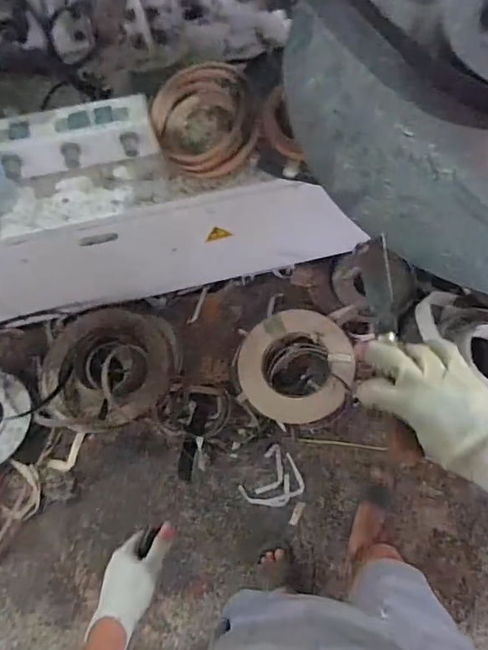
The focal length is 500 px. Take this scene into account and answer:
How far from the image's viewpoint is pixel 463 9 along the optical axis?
2.438 ft

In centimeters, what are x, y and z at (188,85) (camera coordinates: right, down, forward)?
(-11.9, -54.2, 115.7)

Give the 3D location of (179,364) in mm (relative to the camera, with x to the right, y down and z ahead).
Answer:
(-193, 123, 1582)

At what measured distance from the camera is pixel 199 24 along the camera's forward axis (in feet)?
4.021

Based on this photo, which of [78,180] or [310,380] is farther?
[310,380]

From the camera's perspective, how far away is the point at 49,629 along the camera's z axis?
56.09 inches

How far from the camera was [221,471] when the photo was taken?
4.976 feet

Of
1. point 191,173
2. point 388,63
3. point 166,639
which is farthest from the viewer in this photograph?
point 166,639

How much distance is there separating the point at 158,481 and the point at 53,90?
1.078m

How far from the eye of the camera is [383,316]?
1.528m

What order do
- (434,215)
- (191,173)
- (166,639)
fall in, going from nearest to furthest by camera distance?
(434,215)
(191,173)
(166,639)

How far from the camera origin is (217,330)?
1613 mm

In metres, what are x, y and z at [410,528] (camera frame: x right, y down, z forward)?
(0.488, 0.592, 1.398)

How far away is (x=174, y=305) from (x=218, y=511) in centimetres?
66.7

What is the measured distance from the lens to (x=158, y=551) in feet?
2.272

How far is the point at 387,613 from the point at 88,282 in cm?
126.2

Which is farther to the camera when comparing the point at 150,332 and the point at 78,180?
the point at 150,332

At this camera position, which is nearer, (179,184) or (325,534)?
(179,184)

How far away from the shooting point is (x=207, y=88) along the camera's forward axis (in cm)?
118.0

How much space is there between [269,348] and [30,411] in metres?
0.707

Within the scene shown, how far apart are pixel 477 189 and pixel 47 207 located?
35.23 inches

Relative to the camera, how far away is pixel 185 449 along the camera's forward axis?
153.2 centimetres

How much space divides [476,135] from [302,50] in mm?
308
